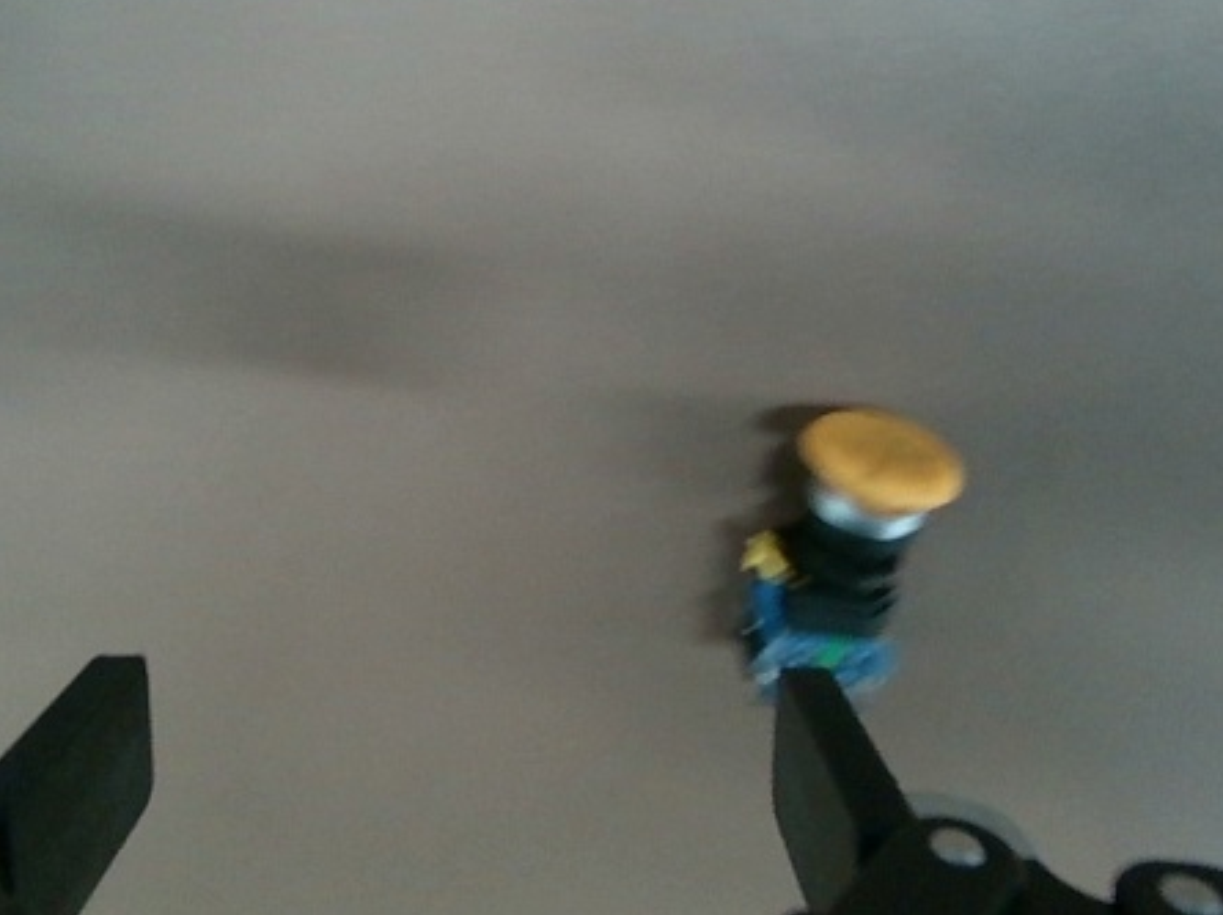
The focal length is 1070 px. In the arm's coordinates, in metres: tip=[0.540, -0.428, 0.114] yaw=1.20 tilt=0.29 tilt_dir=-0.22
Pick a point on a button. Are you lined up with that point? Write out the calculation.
Button: pixel (883, 462)
Going straight down, the gripper lands at: (469, 390)
Offset right in the image ≈ 0.103 m
Offset up in the image ≈ -0.013 m
Image right, in the arm's axes = (cos(yaw), sin(yaw)) = (cos(1.20), sin(1.20)) = (0.362, 0.932)
Image up, in the arm's axes = (-sin(yaw), cos(yaw)) = (-0.932, 0.362)
Move = offset right × image right + offset up × image up = 0.103 × (0.362, 0.932) + (-0.013) × (-0.932, 0.362) = (0.049, 0.091) m
New position = tip + move = (0.540, -0.428) + (0.049, 0.091) = (0.589, -0.337) m
Length of the move = √(0.049² + 0.091²) = 0.103 m
Lined up (within 0.02 m)? 0.103 ≥ 0.02, so no
